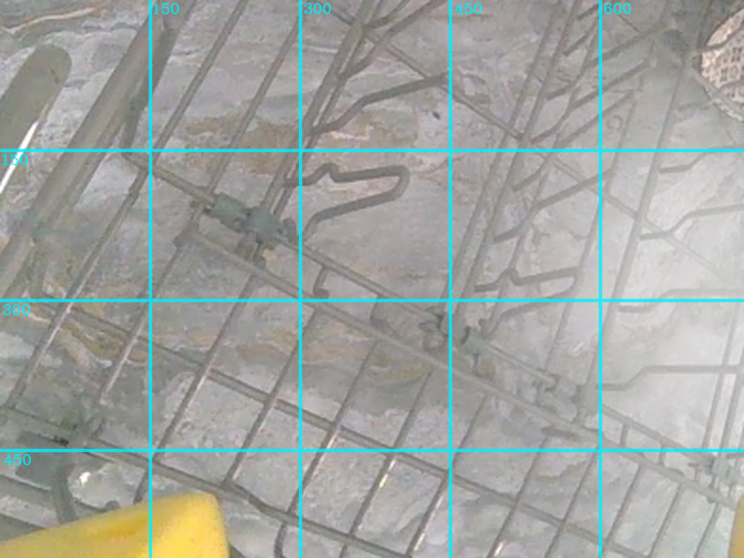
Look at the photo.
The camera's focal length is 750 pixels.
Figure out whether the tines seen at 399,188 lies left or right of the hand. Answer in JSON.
{"answer": "left"}
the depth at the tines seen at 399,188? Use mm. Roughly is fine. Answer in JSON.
{"answer_mm": 384}
